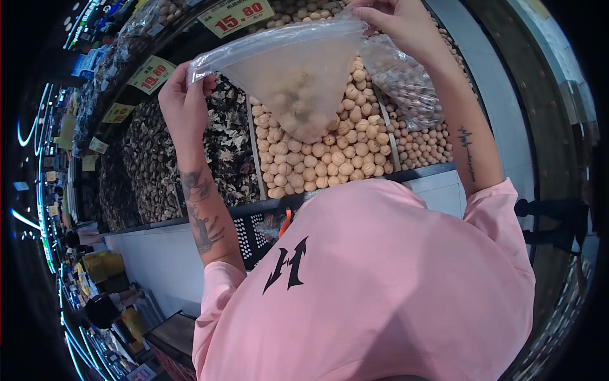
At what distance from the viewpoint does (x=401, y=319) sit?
0.125 metres

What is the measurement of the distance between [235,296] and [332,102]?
0.413 m

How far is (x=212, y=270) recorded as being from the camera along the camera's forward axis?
284 mm

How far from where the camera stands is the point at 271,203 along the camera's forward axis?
1.973ft

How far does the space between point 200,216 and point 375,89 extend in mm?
527

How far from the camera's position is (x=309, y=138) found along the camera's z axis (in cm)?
47.4

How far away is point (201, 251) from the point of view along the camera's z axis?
30.1 cm

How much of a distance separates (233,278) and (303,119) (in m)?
0.408

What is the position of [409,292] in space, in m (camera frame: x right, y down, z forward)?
(0.093, 0.097, 0.143)

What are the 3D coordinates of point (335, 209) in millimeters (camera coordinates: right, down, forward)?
(44, 37, 325)

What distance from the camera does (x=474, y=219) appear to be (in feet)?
0.663

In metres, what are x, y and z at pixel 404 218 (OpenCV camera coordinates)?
(0.132, 0.043, 0.246)

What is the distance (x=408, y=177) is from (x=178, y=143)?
0.544 meters

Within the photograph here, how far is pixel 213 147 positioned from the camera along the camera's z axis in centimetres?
56.0

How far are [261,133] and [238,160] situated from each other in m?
0.115

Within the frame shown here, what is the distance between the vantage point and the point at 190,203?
0.257 metres

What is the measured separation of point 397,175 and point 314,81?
0.339 metres

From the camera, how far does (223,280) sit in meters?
0.252
